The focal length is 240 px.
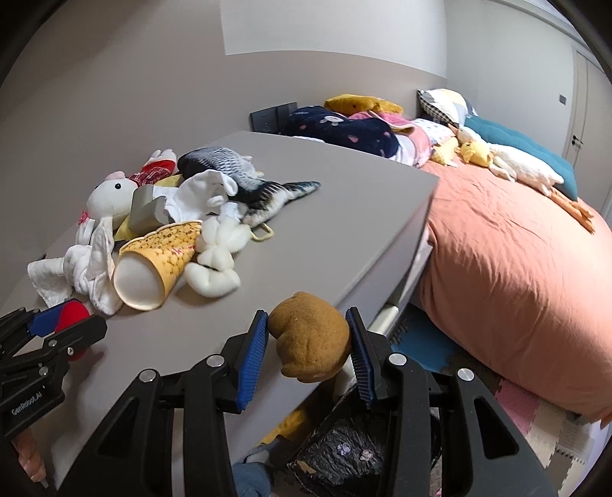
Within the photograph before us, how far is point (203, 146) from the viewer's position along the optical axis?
0.475 meters

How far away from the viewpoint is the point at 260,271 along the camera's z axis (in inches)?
7.27

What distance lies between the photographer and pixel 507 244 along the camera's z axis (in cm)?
57.4

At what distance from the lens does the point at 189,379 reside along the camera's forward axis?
6.6 centimetres

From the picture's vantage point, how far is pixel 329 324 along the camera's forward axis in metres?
0.099

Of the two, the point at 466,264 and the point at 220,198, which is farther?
the point at 466,264

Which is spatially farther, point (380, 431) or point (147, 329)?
point (380, 431)

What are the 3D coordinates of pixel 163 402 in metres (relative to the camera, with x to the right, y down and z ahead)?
(-0.051, 0.051, 0.060)

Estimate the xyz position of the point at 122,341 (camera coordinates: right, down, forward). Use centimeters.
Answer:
(-15.0, 6.9, 13.9)

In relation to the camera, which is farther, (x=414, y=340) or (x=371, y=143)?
(x=414, y=340)

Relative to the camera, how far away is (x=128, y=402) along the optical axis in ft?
0.162

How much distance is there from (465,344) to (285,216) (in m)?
0.871

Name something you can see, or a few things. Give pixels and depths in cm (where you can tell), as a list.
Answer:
- black bag (344, 451): 57.1 cm
- fish plush (237, 168): 26.0 cm
- orange cover (516, 268)

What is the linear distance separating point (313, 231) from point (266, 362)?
0.122 m

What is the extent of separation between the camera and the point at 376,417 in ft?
2.095

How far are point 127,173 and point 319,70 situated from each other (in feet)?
2.146

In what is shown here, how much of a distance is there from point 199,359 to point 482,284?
74.2 cm

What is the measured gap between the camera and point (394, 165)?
0.308 m
